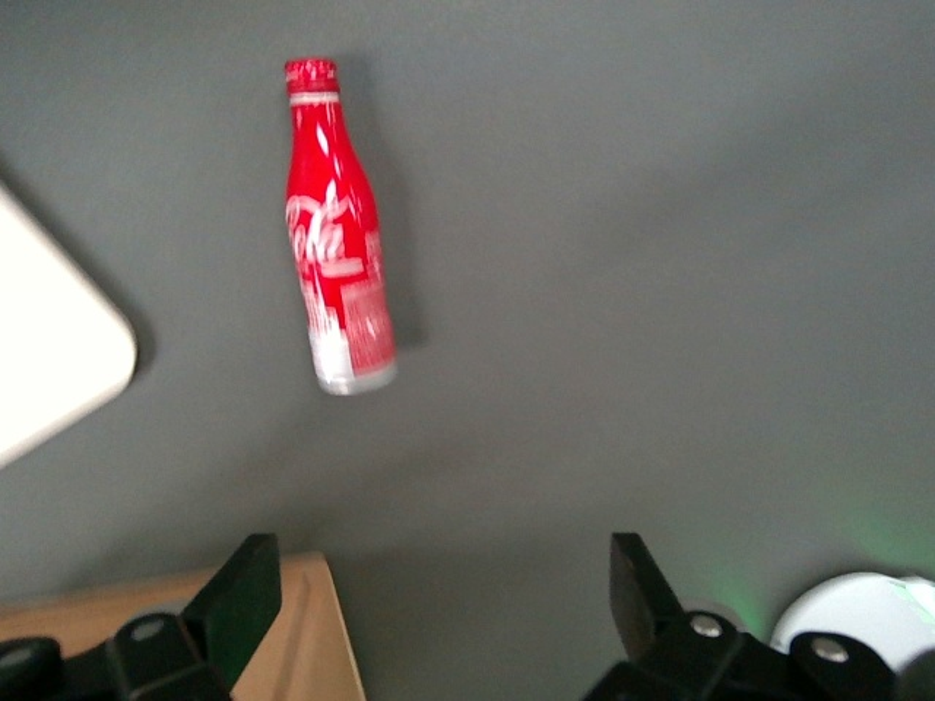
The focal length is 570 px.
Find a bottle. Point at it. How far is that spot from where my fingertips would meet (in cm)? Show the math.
Where the fingertips would meet: at (438, 544), depth: about 15.5 cm
Bottle: at (332, 222), depth: about 31.0 cm
Ahead = object depth - fingertip depth = 31.0 - 15.5 = 15.5 cm
Right of the fingertips: about -6.8 cm
Down from the fingertips: about -12.4 cm
Straight-line distance = sqrt(ahead^2 + right^2 + down^2) = sqrt(15.5^2 + (-6.8)^2 + (-12.4)^2) = 21.0 cm
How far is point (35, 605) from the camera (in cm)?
41.9
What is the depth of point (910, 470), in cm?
48.8
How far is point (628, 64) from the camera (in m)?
0.341
